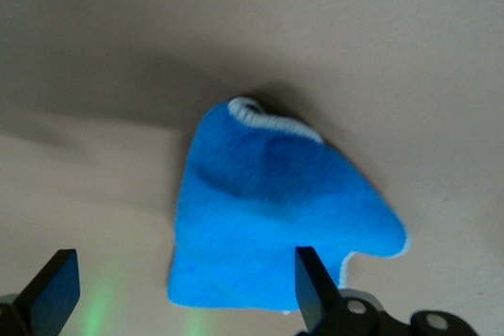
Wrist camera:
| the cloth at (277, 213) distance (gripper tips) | 1.7 inches. |
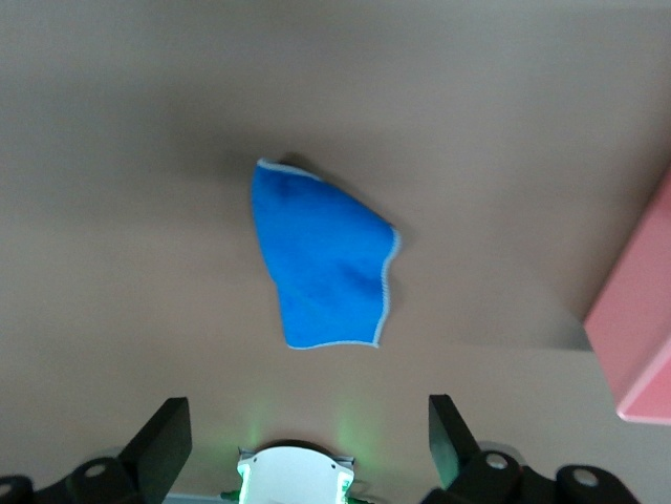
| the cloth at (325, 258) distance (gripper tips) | 8.9 inches. |
